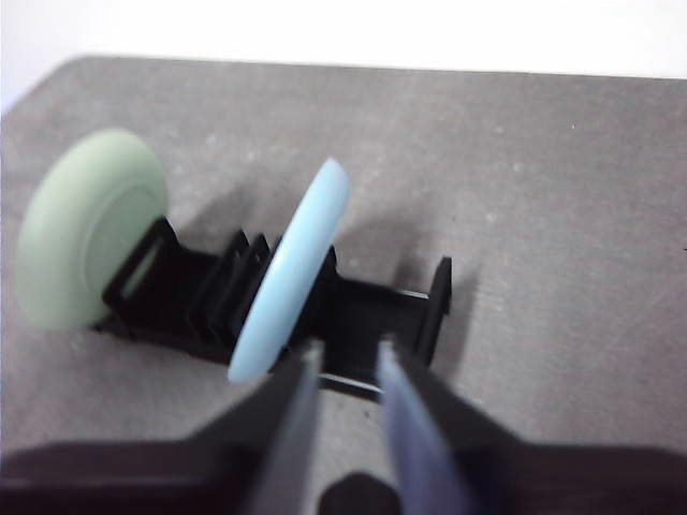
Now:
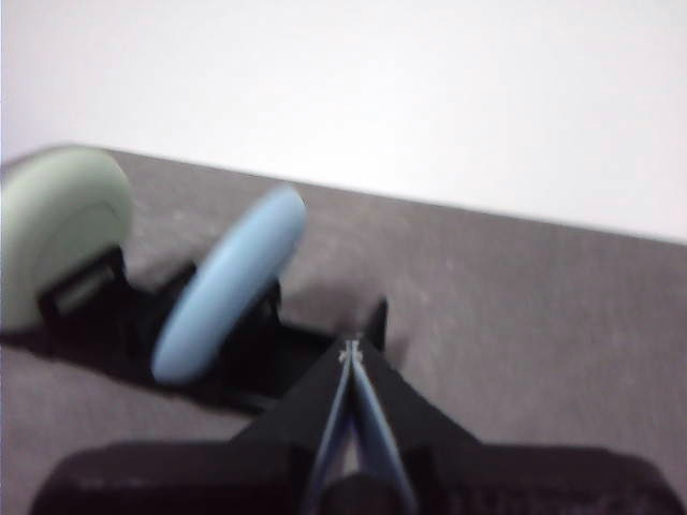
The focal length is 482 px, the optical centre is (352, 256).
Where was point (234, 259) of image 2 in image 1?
[284, 287]
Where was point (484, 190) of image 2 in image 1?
[554, 47]
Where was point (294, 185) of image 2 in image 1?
[325, 71]
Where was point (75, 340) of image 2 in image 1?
[150, 319]
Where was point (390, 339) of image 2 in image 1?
[456, 275]
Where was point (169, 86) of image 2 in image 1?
out of view
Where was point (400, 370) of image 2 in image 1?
[471, 314]
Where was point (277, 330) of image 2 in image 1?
[339, 286]
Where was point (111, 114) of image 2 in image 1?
[109, 14]
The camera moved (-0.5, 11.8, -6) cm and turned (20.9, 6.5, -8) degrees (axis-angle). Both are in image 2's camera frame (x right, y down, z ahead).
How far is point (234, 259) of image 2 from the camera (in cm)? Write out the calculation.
Match in image 1: (284, 287)
Lens distortion: small
Corrected for the turn = (284, 287) rotated by (-20.9, -6.5, 8) degrees = (200, 464)
Shift in y = 464 - 259 = 205 px
Pixels from centre = 464 - 256 = 208 px
Depth = (focal length × move down - pixels from centre × move ahead) / shift = (482 × 11.8 - 208 × (-6)) / 205 = (5687.6 - (-1248)) / 205 = 6935.6 / 205 = 33.8 cm
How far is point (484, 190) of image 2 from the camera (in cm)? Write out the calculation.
Match in image 1: (554, 47)
Lens distortion: small
Corrected for the turn = (554, 47) rotated by (-20.9, -6.5, 8) degrees = (493, 261)
Shift in y = 261 - 190 = 71 px
Pixels from centre = 261 - 256 = 5 px
Depth = (focal length × move down - pixels from centre × move ahead) / shift = (482 × 11.8 - 5 × (-6)) / 71 = (5687.6 - (-30)) / 71 = 5717.6 / 71 = 80.5 cm
